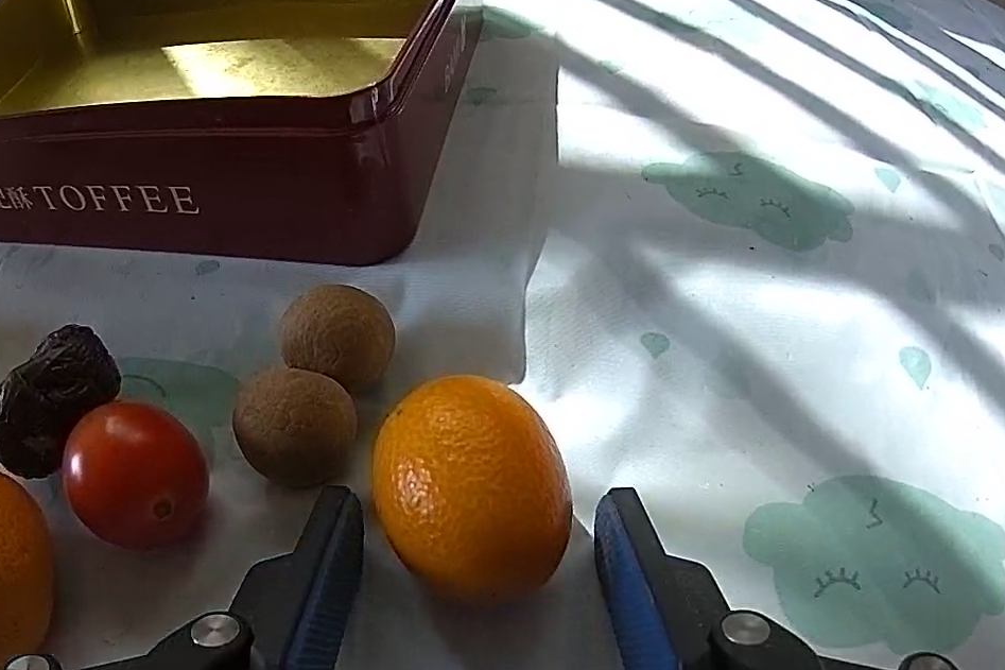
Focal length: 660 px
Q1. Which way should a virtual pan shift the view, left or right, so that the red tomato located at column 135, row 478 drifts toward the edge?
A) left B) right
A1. B

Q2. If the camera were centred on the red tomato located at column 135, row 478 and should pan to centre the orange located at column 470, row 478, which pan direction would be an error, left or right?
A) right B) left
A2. B

